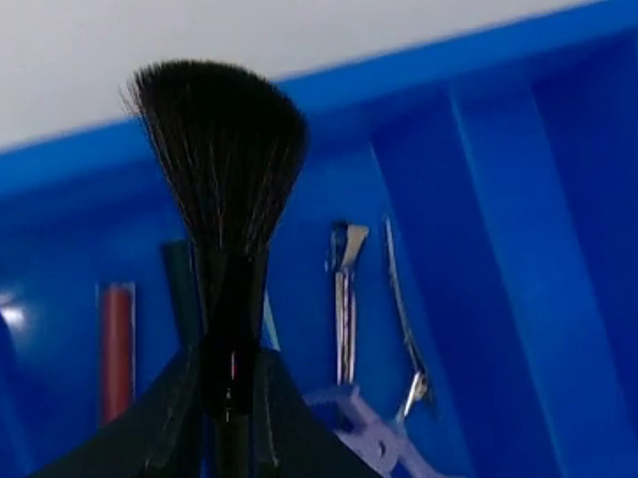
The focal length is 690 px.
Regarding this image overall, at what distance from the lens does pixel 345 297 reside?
0.266 m

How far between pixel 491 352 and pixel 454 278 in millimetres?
29

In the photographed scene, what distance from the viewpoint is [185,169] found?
0.118 m

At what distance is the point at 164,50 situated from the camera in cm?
25.7

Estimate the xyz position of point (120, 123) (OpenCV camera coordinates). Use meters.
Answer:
(-0.049, -0.028, 0.166)

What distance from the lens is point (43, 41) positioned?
241 mm

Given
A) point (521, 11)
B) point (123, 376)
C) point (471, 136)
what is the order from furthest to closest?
1. point (521, 11)
2. point (471, 136)
3. point (123, 376)

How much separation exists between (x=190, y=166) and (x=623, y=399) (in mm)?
264

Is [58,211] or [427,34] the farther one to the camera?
[427,34]

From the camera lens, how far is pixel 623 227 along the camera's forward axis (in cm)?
28.8

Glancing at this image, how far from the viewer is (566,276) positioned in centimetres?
30.8

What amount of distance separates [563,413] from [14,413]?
22.2 centimetres

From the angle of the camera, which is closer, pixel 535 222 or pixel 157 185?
pixel 157 185

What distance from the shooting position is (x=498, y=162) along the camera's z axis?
0.301m

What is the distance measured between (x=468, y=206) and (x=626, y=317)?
0.110 meters

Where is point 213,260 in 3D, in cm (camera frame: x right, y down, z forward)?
(-1.9, 0.4, 12.2)

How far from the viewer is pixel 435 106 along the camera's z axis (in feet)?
0.772

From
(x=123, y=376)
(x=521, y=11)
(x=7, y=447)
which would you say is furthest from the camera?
(x=521, y=11)

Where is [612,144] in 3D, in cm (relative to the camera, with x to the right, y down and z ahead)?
(11.3, -3.6, 28.1)

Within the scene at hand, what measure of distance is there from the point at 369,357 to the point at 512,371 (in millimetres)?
55

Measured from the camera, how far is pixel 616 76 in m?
0.270

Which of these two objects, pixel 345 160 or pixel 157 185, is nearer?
pixel 157 185

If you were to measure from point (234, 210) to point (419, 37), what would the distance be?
0.204 m
